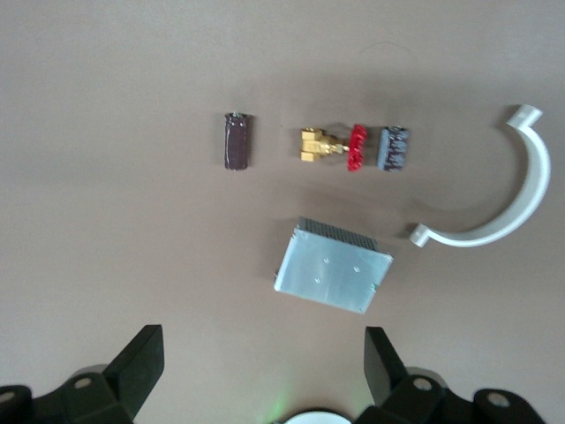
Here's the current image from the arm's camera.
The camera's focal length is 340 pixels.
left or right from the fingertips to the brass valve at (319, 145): right
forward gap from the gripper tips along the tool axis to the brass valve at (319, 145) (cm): 23.5
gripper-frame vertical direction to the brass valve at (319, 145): up
